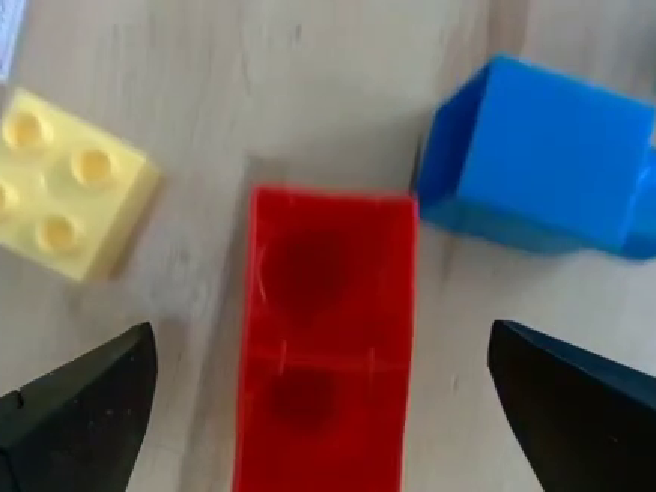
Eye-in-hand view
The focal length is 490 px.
If I wanted my jaws lined up with the blue block at <557, 157>, how far would I slide sideways? Use a full sentence.
To be in line with the blue block at <557, 157>, the fingertips should slide 0.045 m right.

If I wanted my jaws lined up with the red block at <324, 354>, how far would I slide sideways? Use a full sentence.
To be in line with the red block at <324, 354>, the fingertips should slide 0.004 m left.

If I wanted my jaws lined up with the yellow block at <57, 185>, how far would I slide sideways? Use a full sentence.
To be in line with the yellow block at <57, 185>, the fingertips should slide 0.060 m left.

Gripper-frame vertical error to the blue block at <557, 157>? Use a full sentence.
The up/down offset of the blue block at <557, 157> from the tool axis, in the end effector's frame, is 0.042 m up.

Gripper-frame vertical error to the yellow block at <57, 185>? Use a full sentence.
Looking through the wrist camera, the vertical separation between the gripper's forward line and the yellow block at <57, 185> is 0.035 m up.

